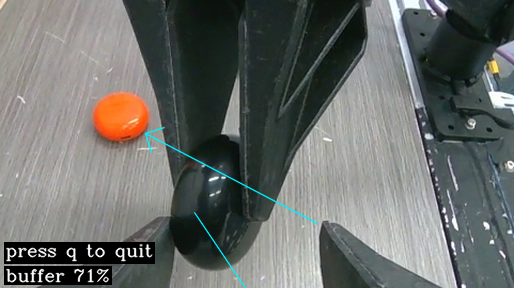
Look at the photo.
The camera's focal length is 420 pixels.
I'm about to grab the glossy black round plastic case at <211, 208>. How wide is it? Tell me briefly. About 23 mm across.
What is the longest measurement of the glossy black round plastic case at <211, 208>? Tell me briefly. It comes to about 41 mm.
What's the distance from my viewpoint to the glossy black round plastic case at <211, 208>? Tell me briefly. Estimated at 131 mm.
